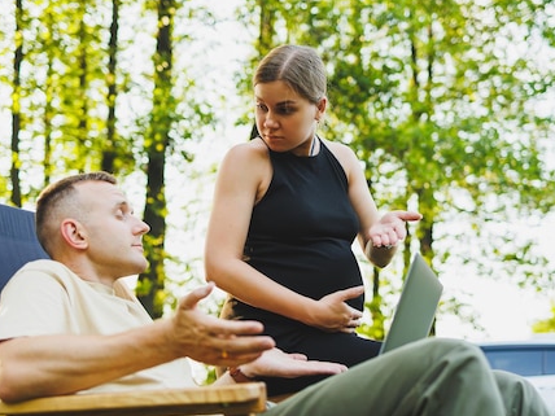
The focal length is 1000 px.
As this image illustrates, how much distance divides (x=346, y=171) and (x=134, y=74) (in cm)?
1226

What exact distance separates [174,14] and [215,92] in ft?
4.47

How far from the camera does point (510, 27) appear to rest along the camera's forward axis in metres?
17.5

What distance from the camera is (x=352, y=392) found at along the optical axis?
2.16 meters

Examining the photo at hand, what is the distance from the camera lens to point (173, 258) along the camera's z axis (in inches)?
615

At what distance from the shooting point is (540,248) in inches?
714

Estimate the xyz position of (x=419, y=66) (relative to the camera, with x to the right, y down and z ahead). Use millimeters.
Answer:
(2463, -2452, 17373)

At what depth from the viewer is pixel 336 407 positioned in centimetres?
217

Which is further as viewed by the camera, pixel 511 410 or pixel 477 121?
pixel 477 121

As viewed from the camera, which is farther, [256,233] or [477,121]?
[477,121]

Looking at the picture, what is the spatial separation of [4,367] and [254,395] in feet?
2.03

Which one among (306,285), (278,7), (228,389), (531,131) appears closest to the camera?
(228,389)

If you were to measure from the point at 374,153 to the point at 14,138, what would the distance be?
5606mm

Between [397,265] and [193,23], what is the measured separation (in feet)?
18.4

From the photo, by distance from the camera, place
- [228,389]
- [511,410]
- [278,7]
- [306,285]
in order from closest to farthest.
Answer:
[228,389]
[511,410]
[306,285]
[278,7]

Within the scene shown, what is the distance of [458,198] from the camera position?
58.3 feet

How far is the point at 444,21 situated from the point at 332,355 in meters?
14.5

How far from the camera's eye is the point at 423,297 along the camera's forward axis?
2.52 m

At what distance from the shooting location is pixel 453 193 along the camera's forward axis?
699 inches

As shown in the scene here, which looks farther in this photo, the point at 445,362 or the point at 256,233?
the point at 256,233

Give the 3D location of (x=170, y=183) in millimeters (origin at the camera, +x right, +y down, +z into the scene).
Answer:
(-1749, -403, 16414)

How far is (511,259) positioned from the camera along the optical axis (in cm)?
1787

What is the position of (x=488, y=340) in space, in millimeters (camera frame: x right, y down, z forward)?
(2864, 1798, 13586)
